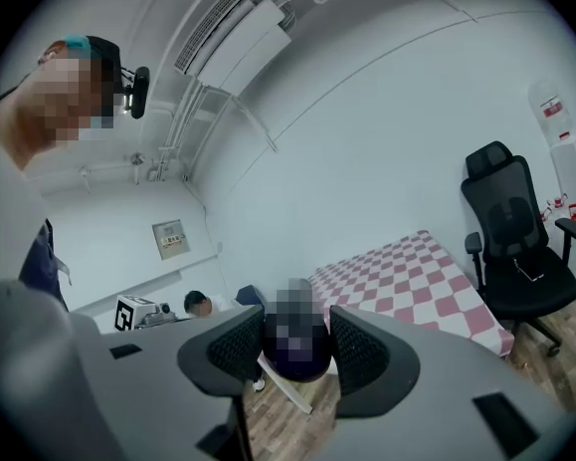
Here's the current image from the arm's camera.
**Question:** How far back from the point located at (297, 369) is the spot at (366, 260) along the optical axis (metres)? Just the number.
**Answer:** 0.91

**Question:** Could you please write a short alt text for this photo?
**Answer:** A wide-angle view from a gripper holding a dark, rounded object in a white room with a table and an office chair.

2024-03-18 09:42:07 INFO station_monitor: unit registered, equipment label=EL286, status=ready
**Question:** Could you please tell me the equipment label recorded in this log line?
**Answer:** EL286

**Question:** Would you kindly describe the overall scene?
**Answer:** This is a tilted, fisheye view of a white-walled indoor room with a wood-look floor, seen from just behind a gripper. A person wearing a cap and a head-mounted device is close by on the left, and another person with dark hair is farther back. Some of the view is pixelated, including the face of the person nearby.

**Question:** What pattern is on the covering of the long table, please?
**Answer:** A pink and white check

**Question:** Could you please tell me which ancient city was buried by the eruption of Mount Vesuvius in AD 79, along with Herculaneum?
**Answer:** Pompeii

